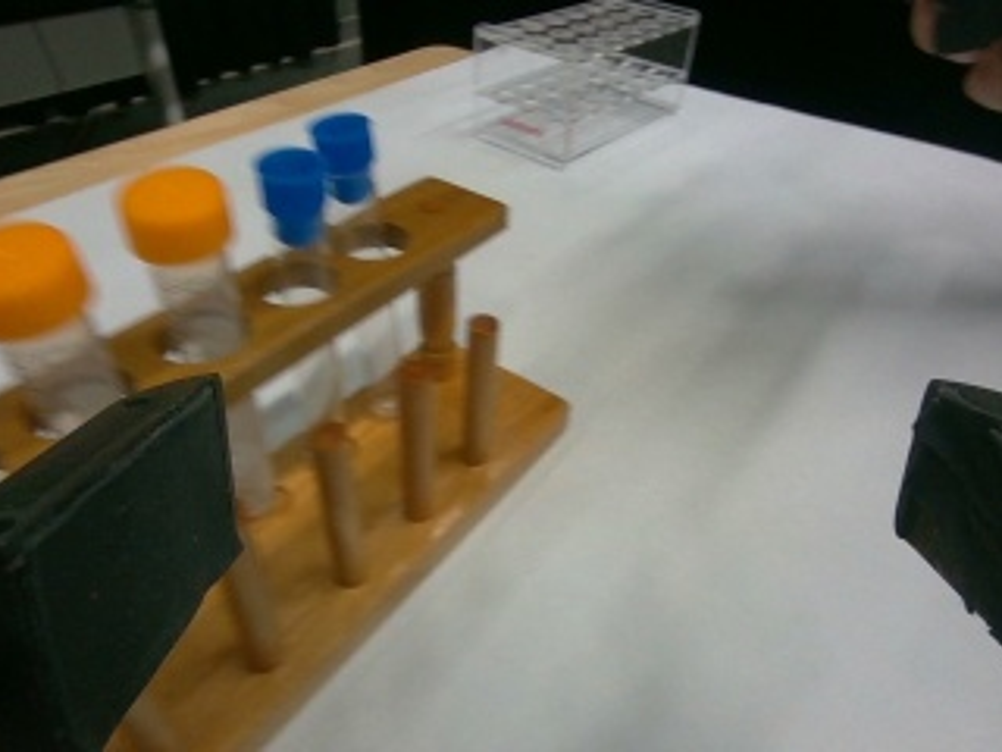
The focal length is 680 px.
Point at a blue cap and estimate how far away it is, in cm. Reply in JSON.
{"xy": [292, 170], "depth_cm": 15.5}
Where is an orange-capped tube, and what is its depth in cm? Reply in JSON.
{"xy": [14, 274], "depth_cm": 11.2}
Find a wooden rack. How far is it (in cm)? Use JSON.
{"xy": [236, 681], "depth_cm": 17.1}
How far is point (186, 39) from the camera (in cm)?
211.8
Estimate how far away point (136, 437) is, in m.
0.067
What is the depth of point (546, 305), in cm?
33.1
